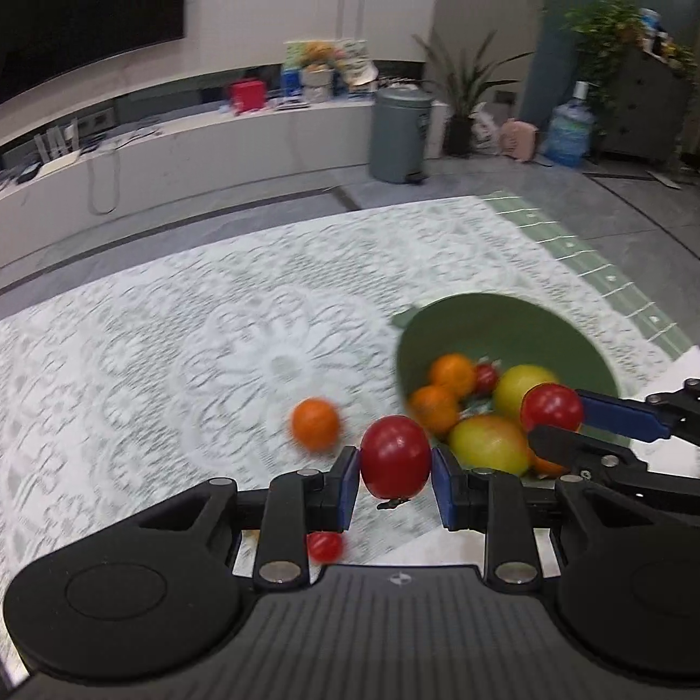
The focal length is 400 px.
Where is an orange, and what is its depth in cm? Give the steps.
Pixel: (315, 421)
Edges: (315, 398), (315, 450)
Size in the image = 450 - 398 = 52 px
Physical size ~ 4.3 cm
Depth = focal length * physical size / size in the image = 400 * 4.3 / 52 = 33.1 cm
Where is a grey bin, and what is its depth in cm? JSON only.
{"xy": [401, 110], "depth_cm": 139.2}
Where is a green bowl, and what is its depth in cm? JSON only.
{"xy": [512, 331], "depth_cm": 39.2}
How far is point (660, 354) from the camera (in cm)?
47.1
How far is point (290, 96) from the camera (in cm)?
149.8
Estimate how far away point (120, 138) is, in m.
1.178
